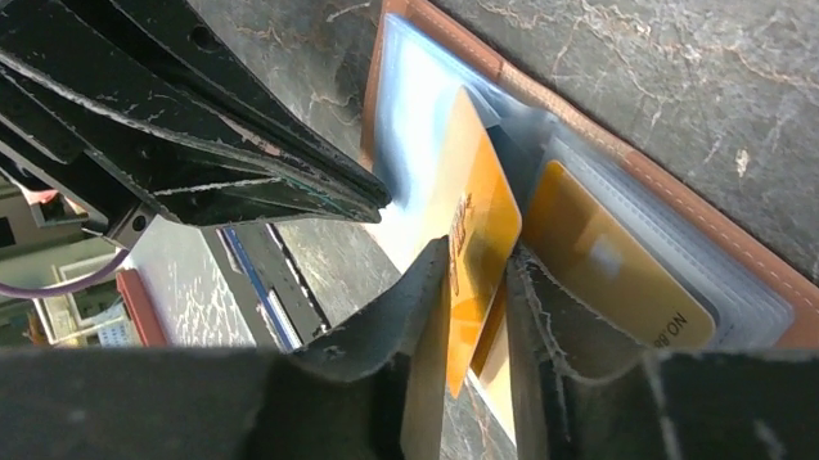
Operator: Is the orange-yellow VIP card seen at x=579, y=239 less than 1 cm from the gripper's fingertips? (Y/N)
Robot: N
